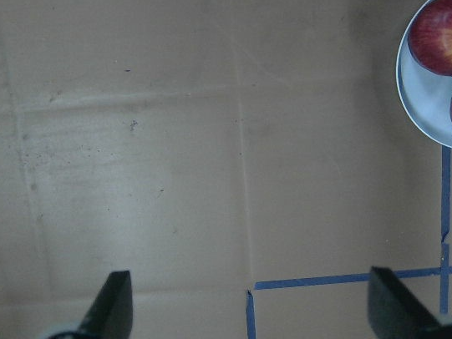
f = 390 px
Query: I'm the arm. In my wrist camera, how far is the red apple at (446, 34) above or below where I'm pointing?
Result: up 5.2 in
Query: teleop check: sideways distance from claw to the red apple at (446, 34)?
Result: right 7.8 in
Query: Compute the distance along the gripper's forward axis from the finger tips to the red apple at (446, 34).
Result: 8.4 in
